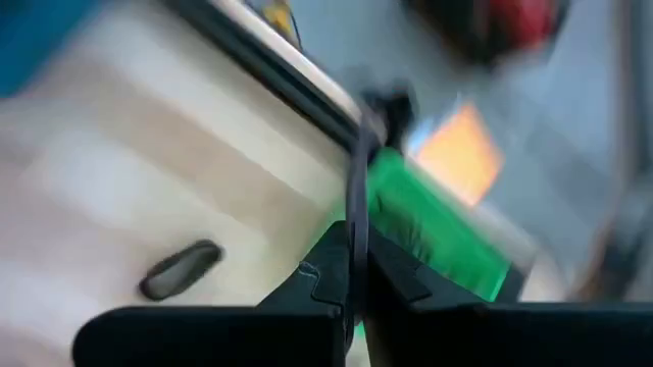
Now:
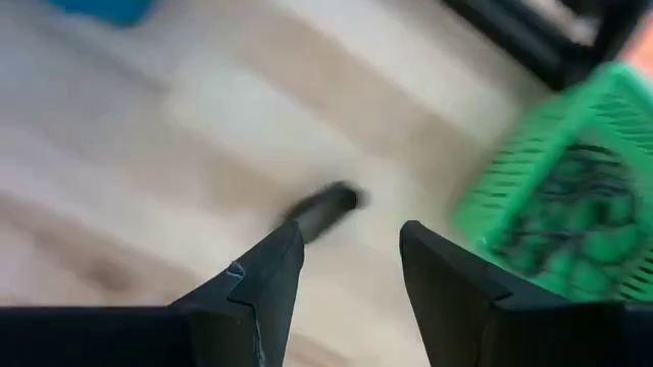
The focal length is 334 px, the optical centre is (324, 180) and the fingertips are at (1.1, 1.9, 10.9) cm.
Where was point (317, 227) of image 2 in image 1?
[181, 279]
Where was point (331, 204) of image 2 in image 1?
[196, 258]
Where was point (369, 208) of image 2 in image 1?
[227, 261]
